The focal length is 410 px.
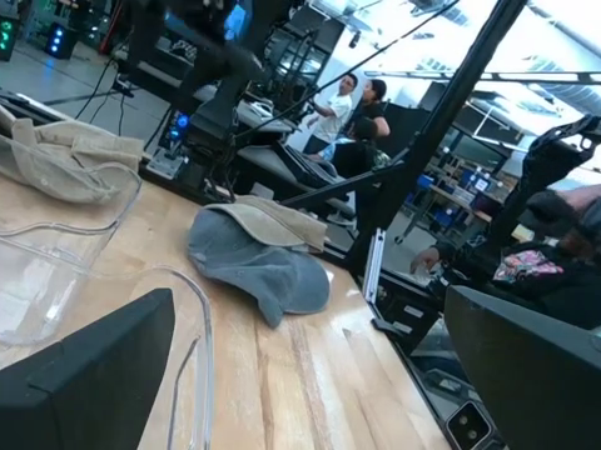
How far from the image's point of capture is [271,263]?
0.559 m

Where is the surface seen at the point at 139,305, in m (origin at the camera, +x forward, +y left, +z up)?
(0.090, 0.037, -0.019)

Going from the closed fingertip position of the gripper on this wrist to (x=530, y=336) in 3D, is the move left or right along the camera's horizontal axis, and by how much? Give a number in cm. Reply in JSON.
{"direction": "right", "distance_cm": 4.2}

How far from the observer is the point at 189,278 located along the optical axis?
48.0 centimetres

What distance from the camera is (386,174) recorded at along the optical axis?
0.796m

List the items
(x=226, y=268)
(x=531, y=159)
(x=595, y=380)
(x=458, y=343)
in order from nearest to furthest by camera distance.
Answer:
(x=595, y=380) < (x=458, y=343) < (x=226, y=268) < (x=531, y=159)

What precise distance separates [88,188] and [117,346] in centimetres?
51.6

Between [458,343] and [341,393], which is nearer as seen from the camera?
[458,343]

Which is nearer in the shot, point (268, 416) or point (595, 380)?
point (595, 380)

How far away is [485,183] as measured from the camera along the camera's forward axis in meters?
4.431

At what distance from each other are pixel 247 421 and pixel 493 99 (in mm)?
5034

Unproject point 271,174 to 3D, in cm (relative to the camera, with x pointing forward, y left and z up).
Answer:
(110.5, 8.2, 13.8)

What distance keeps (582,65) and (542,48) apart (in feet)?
1.340

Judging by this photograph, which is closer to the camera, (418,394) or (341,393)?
(341,393)

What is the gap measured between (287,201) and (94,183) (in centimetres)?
35.3

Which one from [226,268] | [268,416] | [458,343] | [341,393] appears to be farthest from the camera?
[226,268]

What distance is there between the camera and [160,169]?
740 millimetres

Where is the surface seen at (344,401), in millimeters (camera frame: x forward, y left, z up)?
(424, -45, -185)

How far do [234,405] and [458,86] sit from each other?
66.4 centimetres

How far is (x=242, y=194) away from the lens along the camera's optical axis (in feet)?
3.710

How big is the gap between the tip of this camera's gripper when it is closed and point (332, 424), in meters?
0.322

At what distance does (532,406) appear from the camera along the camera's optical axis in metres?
0.079

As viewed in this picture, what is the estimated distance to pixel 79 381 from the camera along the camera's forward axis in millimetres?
61

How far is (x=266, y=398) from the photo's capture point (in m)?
0.366

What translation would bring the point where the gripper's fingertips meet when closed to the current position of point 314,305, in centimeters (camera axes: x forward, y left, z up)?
(47.0, -1.8, -9.5)

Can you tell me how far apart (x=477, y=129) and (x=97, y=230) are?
188.31 inches

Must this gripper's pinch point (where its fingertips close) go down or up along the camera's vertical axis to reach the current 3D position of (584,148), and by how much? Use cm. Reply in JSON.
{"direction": "up", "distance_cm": 16.4}
